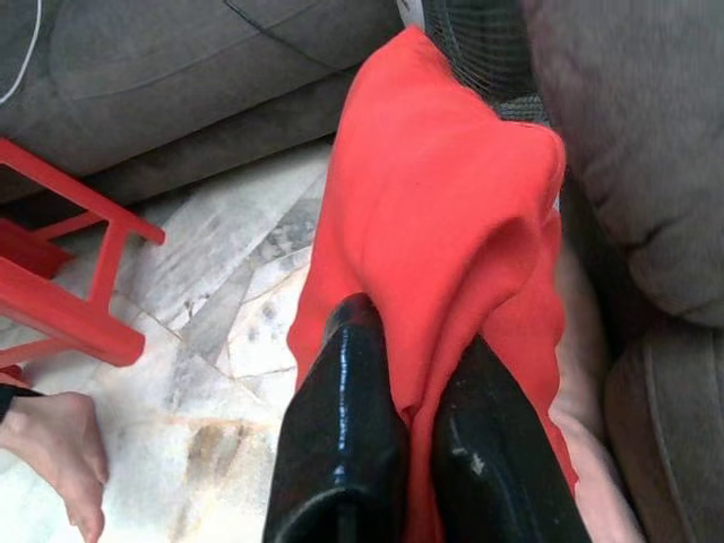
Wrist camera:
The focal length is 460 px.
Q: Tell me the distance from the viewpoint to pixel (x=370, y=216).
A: About 9cm
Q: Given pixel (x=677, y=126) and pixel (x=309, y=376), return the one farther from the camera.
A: Pixel (x=677, y=126)
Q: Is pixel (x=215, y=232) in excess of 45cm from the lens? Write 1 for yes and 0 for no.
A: 1
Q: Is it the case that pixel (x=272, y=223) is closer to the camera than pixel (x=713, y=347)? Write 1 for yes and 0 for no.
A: 0
